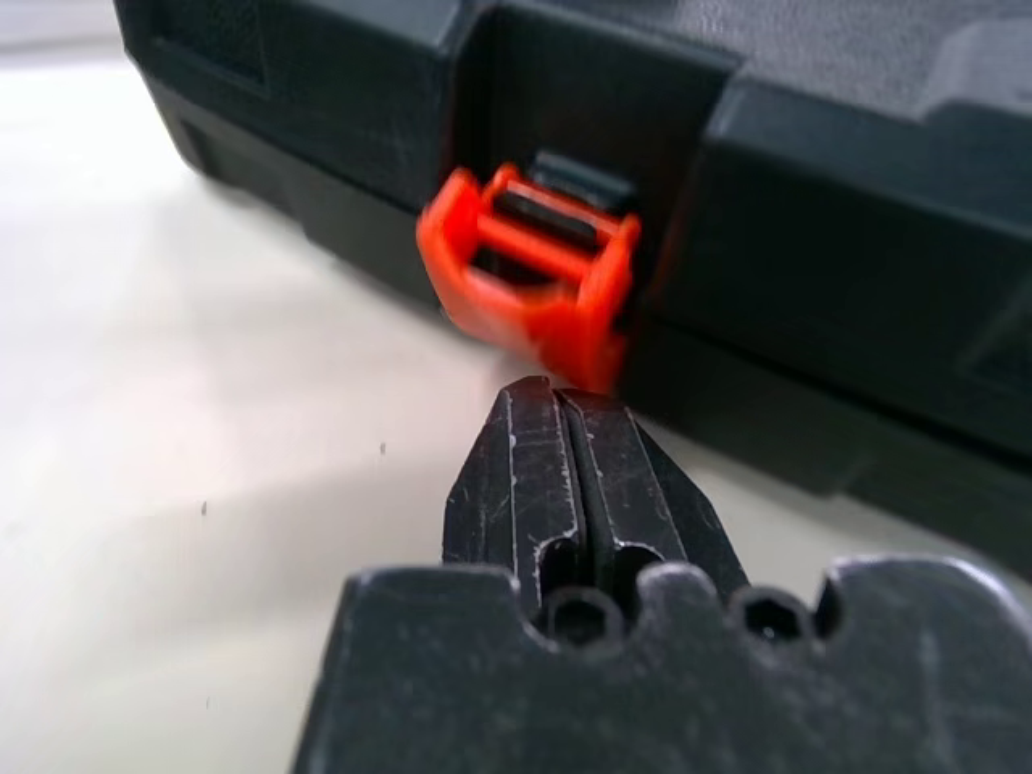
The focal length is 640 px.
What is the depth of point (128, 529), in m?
0.094
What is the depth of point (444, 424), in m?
0.106
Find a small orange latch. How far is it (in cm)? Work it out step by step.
Pixel: (532, 265)
Edges: (499, 345), (561, 196)
Span in pixels = √((561 - 499)² + (345 - 196)²) = 161 px
True span ≈ 2.2 cm
Distance from the camera = focal length × true span / span in pixels = 640 × 2.2 / 161 = 8.7 cm
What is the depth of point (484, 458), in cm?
7.4
